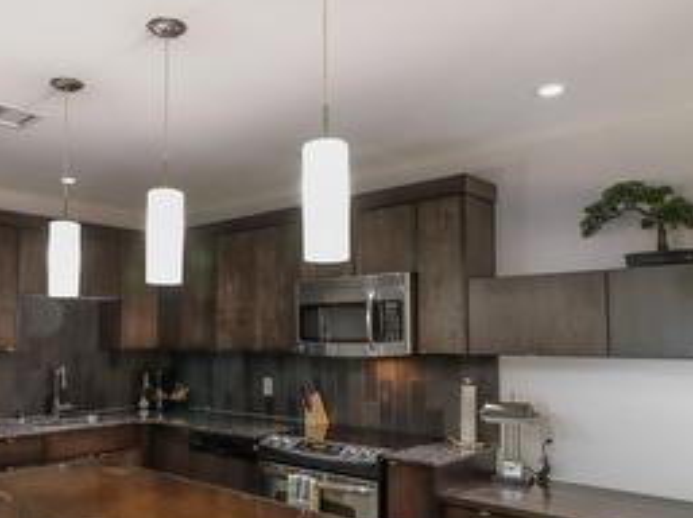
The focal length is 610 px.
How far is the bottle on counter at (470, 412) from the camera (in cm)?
322.1
